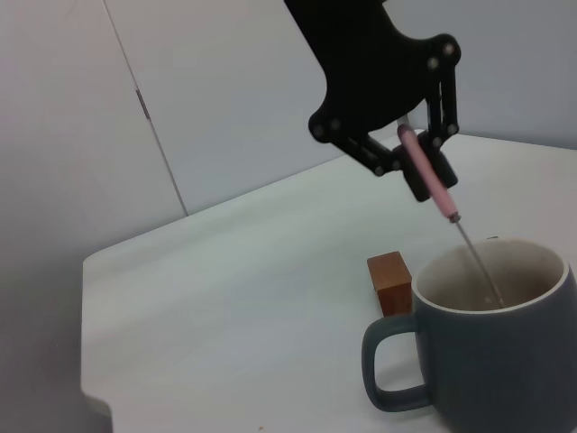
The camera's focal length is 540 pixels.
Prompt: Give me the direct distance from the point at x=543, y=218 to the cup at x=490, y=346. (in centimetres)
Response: 29.5 cm

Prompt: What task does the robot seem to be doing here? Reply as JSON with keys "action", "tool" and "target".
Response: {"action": "stirring in or placing into", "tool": "thin rod with a pink grip", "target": "dark grey mug"}

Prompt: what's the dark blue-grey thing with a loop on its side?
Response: a mug with a handle

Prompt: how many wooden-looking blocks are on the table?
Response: There is one wooden-looking block.

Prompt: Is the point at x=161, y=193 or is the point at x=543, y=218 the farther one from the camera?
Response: The point at x=161, y=193

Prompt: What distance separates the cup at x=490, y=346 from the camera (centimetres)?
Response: 27.9 cm

